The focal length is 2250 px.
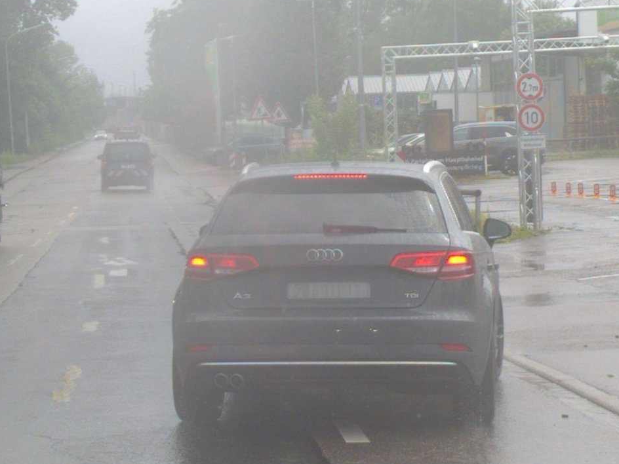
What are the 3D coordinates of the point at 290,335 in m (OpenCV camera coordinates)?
(-0.10, 0.52, 11.30)

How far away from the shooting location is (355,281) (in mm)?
11460

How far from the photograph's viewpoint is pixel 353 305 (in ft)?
37.2

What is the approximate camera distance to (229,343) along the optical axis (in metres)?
11.4

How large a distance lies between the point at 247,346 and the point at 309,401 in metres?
0.42

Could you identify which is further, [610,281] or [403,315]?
[610,281]

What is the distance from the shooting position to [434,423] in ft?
37.7

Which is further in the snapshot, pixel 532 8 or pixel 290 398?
pixel 532 8

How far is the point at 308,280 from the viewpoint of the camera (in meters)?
11.5

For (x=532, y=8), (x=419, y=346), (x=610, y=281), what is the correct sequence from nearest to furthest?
(x=419, y=346) → (x=610, y=281) → (x=532, y=8)

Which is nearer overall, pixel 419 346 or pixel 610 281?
pixel 419 346

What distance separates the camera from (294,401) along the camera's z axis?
11308mm

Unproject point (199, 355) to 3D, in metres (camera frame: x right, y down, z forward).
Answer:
(-0.56, 0.62, 11.44)

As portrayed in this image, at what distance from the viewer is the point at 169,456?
442 inches

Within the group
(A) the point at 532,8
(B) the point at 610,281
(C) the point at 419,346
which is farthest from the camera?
(A) the point at 532,8

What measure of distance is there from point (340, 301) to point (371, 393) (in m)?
0.54

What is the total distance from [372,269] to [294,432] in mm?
912

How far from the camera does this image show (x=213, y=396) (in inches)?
452

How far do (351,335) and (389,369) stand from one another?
254 mm

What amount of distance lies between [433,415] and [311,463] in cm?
68

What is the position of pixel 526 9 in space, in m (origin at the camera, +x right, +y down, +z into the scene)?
(3.23, -3.29, 33.42)

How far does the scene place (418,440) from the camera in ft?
37.5

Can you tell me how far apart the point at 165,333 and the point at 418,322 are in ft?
4.17
